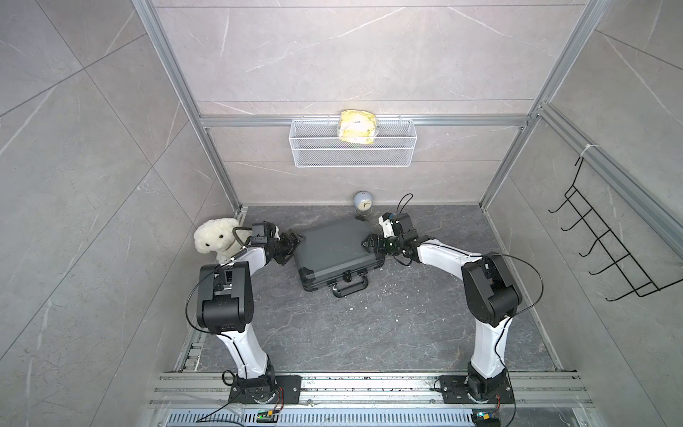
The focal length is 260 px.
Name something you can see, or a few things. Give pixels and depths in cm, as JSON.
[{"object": "white wire mesh basket", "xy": [310, 145], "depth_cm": 90.6}, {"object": "yellow packet in basket", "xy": [356, 127], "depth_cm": 87.7}, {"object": "aluminium mounting rail", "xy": [174, 389], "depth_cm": 76.5}, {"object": "black wire hook rack", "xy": [577, 218], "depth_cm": 75.5}]
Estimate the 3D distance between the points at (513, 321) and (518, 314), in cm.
4.1
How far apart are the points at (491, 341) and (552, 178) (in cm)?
62.6
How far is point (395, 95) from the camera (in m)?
0.88
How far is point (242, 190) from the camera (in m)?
1.22
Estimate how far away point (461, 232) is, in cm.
113.1
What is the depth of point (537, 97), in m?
0.88
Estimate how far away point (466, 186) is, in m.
1.20
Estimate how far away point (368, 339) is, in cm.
84.5
